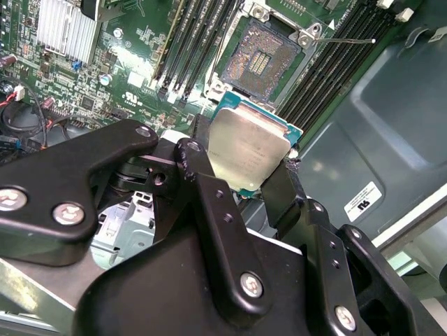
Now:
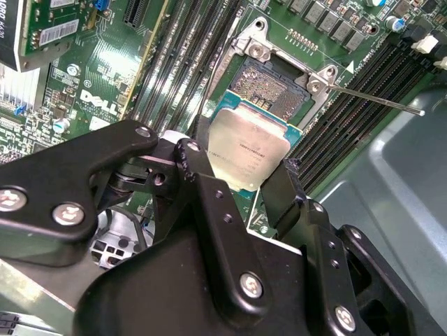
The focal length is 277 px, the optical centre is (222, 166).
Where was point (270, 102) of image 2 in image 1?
[270, 55]
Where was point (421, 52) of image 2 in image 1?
[383, 8]
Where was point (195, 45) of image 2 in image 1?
[211, 10]
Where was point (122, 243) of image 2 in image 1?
hidden
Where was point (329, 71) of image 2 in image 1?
[315, 28]
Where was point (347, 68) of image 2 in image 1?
[329, 26]
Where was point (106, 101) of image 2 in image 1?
[142, 59]
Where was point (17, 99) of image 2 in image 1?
[74, 57]
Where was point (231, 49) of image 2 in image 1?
[239, 12]
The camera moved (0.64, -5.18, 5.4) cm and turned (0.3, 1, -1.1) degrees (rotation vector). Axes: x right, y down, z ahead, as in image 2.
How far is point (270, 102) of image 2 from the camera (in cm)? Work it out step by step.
In image 1: (270, 55)
Lens distortion: small
Without the rotation = (270, 55) rotated by (-0.3, -1, 1.1) degrees = (267, 58)
Parallax in y = 58 − 102 = -44 px
Pixels from centre = 58 − 166 = -108 px
Depth = (focal length × move down − pixels from centre × move ahead) ÷ parallax = (277 × (-5.18) − (-108) × 5.4) ÷ (-44) = (-1434.86 − (-583.2)) ÷ (-44) = -851.66 ÷ (-44) = 19.4 cm
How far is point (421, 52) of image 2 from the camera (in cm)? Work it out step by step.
In image 1: (383, 8)
Lens distortion: small
Without the rotation = (383, 8) rotated by (-0.3, -1, 1.1) degrees = (379, 15)
Parallax in x = 379 − 421 = -42 px
Pixels from centre = 379 − 222 = 157 px
Depth = (focal length × move right − pixels from centre × move ahead) ÷ parallax = (277 × 0.64 − 157 × 5.4) ÷ (-42) = (177.28 − 847.8) ÷ (-42) = -670.52 ÷ (-42) = 16.0 cm
